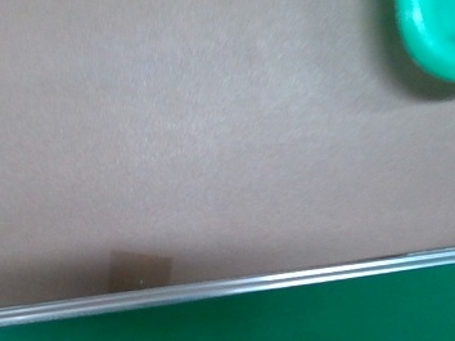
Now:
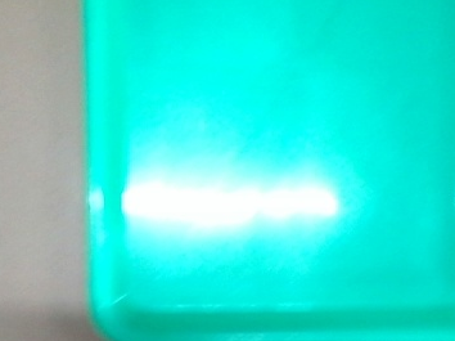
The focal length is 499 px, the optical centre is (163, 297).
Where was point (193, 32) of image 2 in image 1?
out of view
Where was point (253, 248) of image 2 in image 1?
out of view
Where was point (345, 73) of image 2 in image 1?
out of view
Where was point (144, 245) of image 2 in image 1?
out of view
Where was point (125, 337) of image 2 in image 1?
out of view
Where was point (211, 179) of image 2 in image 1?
out of view
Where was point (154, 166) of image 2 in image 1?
out of view
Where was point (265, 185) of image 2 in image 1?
out of view
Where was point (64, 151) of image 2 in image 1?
out of view
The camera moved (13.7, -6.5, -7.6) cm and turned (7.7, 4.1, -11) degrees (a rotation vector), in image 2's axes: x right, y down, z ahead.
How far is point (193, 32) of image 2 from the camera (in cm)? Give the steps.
Match in image 1: out of view, so can't triangulate
Depth ≈ 29.6 cm
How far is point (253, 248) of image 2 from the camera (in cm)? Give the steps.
Match in image 1: out of view, so can't triangulate
Depth ≈ 30.6 cm
